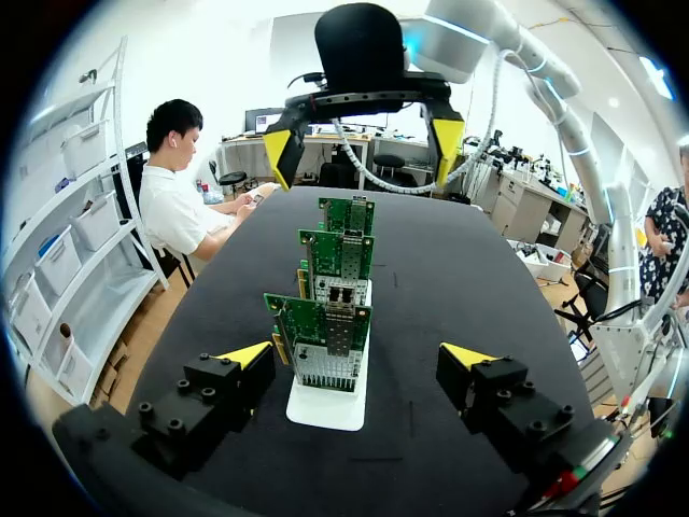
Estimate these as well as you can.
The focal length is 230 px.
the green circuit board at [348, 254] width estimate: 2.2 inches
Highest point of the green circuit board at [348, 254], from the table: 5.9 inches
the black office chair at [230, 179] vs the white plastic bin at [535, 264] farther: The black office chair
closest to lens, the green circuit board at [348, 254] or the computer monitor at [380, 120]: The green circuit board
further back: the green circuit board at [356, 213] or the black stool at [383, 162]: The black stool
